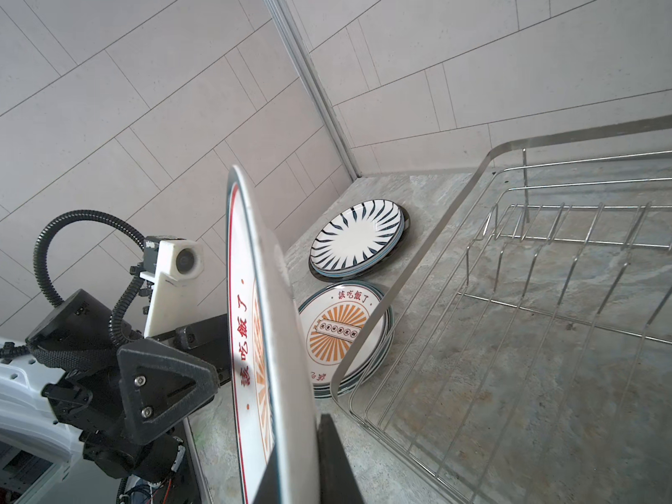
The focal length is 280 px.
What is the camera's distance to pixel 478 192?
0.571m

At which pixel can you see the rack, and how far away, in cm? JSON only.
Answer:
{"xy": [566, 244], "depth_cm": 41.0}

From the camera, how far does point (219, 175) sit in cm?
69.7

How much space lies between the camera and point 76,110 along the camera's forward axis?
0.517 meters

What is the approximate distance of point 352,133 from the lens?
844mm

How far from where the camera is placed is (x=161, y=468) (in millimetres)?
383

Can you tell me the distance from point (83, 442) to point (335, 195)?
79.0 cm

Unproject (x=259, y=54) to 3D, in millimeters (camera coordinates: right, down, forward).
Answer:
(-197, -458, 717)

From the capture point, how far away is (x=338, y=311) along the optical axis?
0.481 meters

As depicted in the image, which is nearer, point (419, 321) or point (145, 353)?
point (145, 353)

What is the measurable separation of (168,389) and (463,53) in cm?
63.8

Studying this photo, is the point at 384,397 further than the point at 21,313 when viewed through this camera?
No

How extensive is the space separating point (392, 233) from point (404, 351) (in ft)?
0.734

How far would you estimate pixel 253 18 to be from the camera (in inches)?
27.34

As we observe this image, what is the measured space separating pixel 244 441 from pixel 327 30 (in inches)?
30.72

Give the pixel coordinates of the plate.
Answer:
[256,331]

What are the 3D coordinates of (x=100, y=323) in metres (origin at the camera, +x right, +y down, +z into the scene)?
(-0.223, 0.063, 0.237)

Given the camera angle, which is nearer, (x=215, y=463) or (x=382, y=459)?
(x=382, y=459)

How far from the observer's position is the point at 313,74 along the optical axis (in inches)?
30.83
